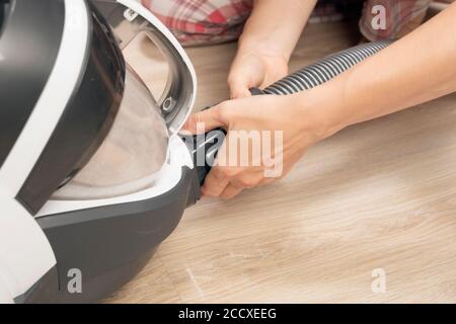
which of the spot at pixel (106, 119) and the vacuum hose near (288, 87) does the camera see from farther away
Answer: the vacuum hose near (288, 87)
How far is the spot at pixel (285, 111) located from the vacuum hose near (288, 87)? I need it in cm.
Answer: 4.6 centimetres
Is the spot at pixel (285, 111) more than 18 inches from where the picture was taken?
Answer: yes
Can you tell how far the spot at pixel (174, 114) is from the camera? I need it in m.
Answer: 0.934 metres
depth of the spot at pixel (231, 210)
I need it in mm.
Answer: 1043 millimetres
